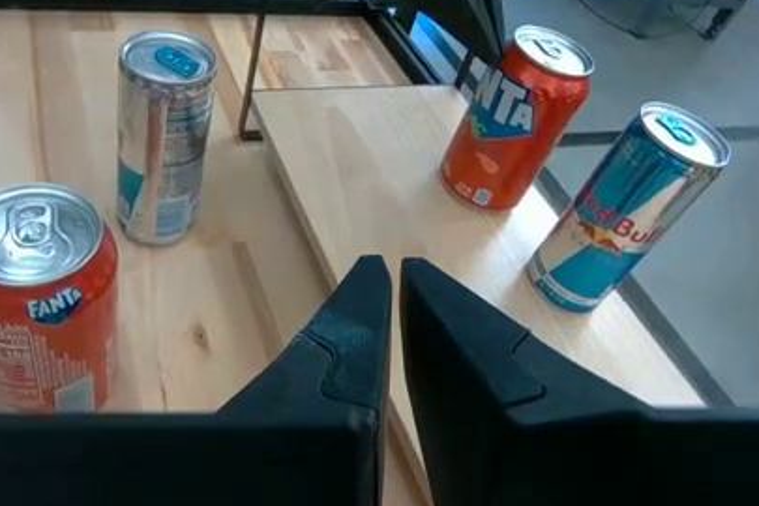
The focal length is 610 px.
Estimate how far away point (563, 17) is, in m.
3.133
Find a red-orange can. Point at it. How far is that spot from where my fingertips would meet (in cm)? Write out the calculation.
Where the fingertips would meet: pixel (407, 288), depth ≈ 10.9 cm
Red-orange can: pixel (533, 92), depth ≈ 37.8 cm
Forward = object depth - fingertip depth = 37.8 - 10.9 = 26.9 cm
Right of the fingertips ≈ 10.4 cm
Down from the fingertips ≈ -7.5 cm
Distance = √(forward² + right² + down²) = √(26.9² + 10.4² + (-7.5)²) = 29.8 cm
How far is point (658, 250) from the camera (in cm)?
195.8
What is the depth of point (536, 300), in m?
0.396
